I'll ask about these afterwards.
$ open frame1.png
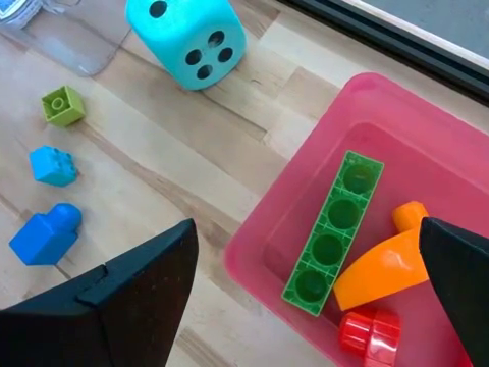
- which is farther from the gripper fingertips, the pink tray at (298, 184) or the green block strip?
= pink tray
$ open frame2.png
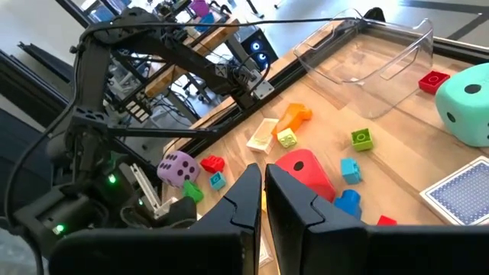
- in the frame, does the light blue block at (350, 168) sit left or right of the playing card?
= left
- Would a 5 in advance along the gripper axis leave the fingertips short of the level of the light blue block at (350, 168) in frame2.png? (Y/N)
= Y
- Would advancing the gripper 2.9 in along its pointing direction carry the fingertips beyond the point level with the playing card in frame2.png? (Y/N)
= N
